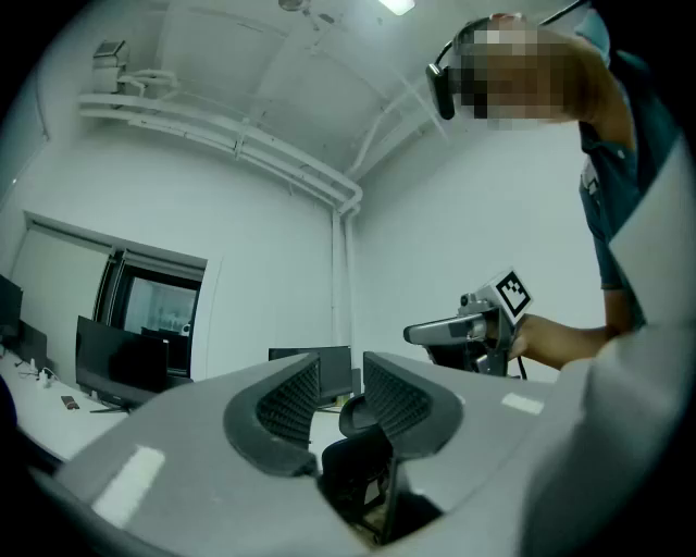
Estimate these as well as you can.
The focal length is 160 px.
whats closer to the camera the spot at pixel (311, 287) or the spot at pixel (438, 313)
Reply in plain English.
In this photo, of the spot at pixel (311, 287) and the spot at pixel (438, 313), the one closer to the camera is the spot at pixel (438, 313).
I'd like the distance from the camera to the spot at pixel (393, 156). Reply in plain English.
The camera's distance to the spot at pixel (393, 156) comes out to 1.85m.
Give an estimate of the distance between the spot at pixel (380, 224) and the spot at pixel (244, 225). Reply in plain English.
distance from the spot at pixel (380, 224) to the spot at pixel (244, 225) is roughly 1.33m
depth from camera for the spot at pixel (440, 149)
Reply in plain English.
The camera is separated from the spot at pixel (440, 149) by 1.36m.
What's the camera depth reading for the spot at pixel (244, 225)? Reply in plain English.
The camera sees the spot at pixel (244, 225) at a depth of 1.21m.
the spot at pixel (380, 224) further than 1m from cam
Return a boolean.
True
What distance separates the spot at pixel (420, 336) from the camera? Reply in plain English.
From the lens, the spot at pixel (420, 336) is about 0.19m away.
